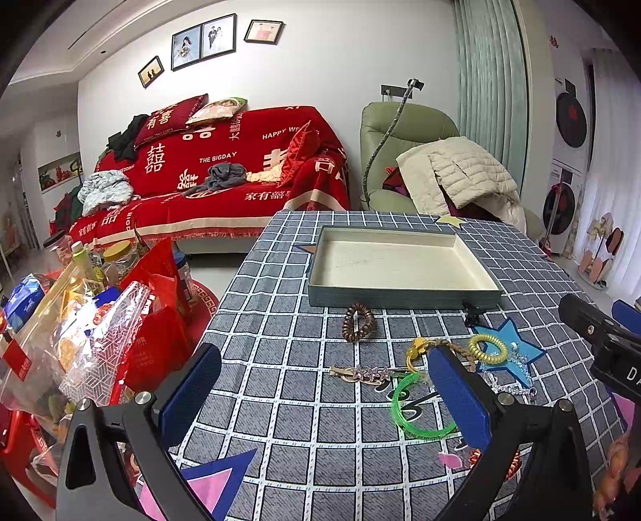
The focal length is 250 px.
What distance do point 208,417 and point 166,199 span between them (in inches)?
62.47

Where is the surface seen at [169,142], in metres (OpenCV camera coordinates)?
(-1.277, -1.093, 1.542)

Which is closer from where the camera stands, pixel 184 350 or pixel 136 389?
pixel 136 389

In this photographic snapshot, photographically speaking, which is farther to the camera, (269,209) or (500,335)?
(269,209)

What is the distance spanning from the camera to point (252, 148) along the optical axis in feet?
5.147

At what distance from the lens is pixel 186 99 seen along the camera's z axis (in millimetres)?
1502

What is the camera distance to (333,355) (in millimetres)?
269

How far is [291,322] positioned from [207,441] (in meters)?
0.182

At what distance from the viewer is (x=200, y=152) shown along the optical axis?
61.71 inches

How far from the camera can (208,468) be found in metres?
0.149

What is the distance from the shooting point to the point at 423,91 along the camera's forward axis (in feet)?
4.894

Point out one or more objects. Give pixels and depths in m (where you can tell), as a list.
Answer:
- empty grey-green tray [405,295]: 0.316 m
- red sofa [224,176]: 1.376 m
- yellow spiral band [488,348]
- green bangle [421,411]
- sparkly hair clip [363,374]: 0.244 m
- brown spiral band [357,328]

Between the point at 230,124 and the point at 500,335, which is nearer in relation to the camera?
the point at 500,335

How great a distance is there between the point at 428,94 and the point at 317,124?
99.3 cm

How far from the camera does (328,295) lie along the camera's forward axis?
32.6 cm

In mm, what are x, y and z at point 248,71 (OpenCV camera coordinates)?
(-617, -1679, 1471)

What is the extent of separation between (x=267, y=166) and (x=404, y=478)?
174.1 centimetres

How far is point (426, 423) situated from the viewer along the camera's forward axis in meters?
0.189
